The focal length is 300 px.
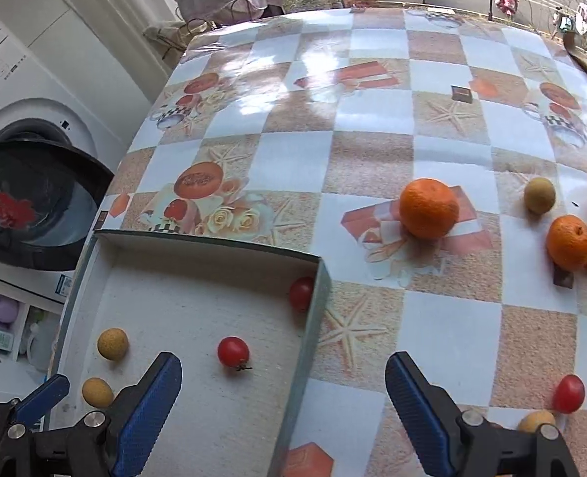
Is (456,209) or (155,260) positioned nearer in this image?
(456,209)

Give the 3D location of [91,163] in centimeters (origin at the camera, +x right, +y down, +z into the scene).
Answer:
(-36.0, -14.8, 45.0)

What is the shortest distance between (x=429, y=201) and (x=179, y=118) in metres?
0.292

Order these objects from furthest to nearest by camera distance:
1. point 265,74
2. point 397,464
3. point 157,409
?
point 265,74 > point 397,464 > point 157,409

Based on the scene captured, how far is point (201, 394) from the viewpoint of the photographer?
0.175m

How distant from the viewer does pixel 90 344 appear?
22.1 cm

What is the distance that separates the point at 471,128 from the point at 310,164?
141 mm

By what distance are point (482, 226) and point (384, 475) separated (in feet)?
0.557

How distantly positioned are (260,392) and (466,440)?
0.136 metres

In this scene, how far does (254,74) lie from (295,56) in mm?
54

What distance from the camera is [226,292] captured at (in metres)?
0.204

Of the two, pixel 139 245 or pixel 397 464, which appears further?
pixel 139 245

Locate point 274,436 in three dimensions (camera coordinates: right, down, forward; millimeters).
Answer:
(-11, 118, 154)

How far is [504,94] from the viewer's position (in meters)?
0.219

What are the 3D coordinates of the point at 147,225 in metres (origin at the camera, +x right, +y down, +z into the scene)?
(-0.134, -0.015, 0.259)

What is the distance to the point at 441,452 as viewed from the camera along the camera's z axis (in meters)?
0.057

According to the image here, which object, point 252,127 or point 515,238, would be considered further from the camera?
point 252,127

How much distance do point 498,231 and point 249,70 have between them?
0.316 meters

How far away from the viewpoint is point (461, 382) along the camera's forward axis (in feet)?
0.465

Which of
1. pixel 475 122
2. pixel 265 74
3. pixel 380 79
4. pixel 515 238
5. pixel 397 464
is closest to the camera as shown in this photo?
pixel 397 464

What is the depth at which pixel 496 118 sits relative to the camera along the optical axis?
8.26 inches

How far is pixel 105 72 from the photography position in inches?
34.37

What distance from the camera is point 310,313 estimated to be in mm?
149
